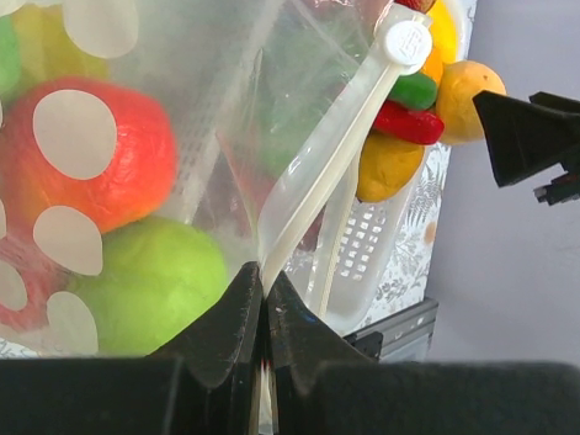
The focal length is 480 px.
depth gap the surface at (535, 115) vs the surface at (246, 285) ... 22.8 centimetres
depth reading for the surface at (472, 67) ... 43.5 centimetres
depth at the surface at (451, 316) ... 87.3 centimetres
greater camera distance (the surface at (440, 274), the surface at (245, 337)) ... the surface at (440, 274)
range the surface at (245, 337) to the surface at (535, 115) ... 33.1 centimetres
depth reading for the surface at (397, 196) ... 49.2 centimetres
